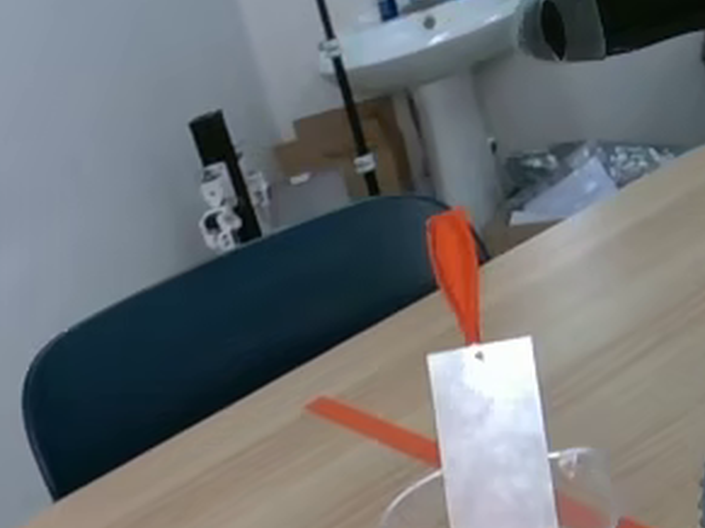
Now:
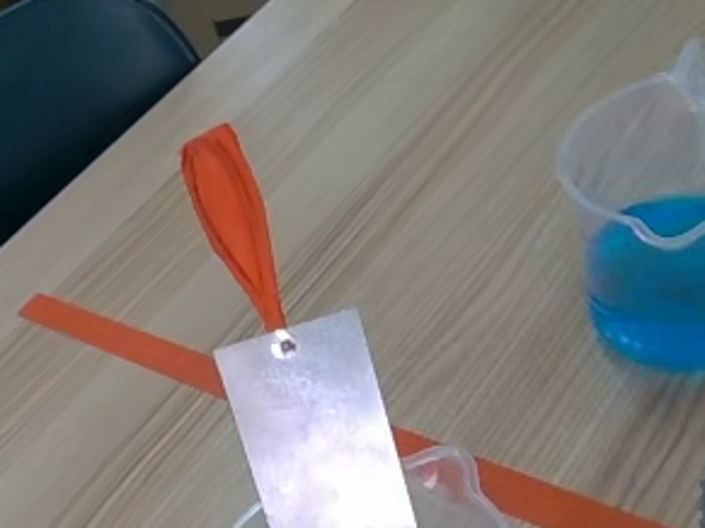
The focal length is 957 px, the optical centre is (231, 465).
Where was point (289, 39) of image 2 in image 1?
[566, 249]
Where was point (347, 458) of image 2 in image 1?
[510, 443]
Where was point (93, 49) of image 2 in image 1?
[405, 241]
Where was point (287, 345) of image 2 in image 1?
[478, 355]
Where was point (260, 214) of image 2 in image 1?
[474, 268]
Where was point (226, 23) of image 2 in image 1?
hidden
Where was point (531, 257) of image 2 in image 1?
out of view
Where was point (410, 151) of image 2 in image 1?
[645, 327]
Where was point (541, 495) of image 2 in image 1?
out of view
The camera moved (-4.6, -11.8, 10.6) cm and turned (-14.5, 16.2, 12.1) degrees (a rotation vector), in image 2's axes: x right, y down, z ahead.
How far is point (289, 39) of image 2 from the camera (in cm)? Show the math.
Same point in image 1: (566, 249)
Lens distortion: small
With the camera's turn undone = (566, 249) rotated by (14.5, -16.2, -12.1) degrees = (221, -50)
Disparity in y = -50 - 39 = -89 px
Pixels from centre = -50 - 465 = -515 px
Depth = (focal length * move down - pixels from centre * move ahead) / disparity = (957 * (-11.8) - (-515) * 10.6) / (-89) = (-11292.6 - (-5459)) / (-89) = -5833.6 / (-89) = 65.5 cm
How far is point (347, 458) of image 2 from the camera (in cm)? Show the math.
Same point in image 1: (510, 443)
Lens distortion: small
With the camera's turn undone = (510, 443) rotated by (14.5, -16.2, -12.1) degrees = (202, 169)
Disparity in y = 169 - 458 = -289 px
Pixels from centre = 169 - 465 = -296 px
Depth = (focal length * move down - pixels from centre * move ahead) / disparity = (957 * (-11.8) - (-296) * 10.6) / (-289) = (-11292.6 - (-3137.6)) / (-289) = -8155 / (-289) = 28.2 cm
